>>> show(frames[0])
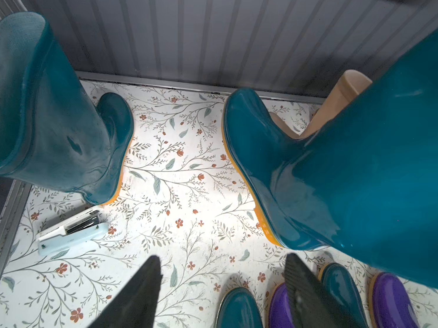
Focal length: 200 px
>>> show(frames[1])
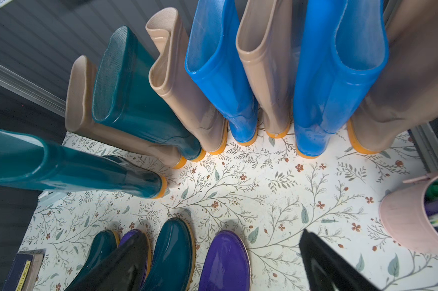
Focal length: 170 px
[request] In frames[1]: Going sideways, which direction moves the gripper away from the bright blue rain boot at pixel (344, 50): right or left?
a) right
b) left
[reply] b
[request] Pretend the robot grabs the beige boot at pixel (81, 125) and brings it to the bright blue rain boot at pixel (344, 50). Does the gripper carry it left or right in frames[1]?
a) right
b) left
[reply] a
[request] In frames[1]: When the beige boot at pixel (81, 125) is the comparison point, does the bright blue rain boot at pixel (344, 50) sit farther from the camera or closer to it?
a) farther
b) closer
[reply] b
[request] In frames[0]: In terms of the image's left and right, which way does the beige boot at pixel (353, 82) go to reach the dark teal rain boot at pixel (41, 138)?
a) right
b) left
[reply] b
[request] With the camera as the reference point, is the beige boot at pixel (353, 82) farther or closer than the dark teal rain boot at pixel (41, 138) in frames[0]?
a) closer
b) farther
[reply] b
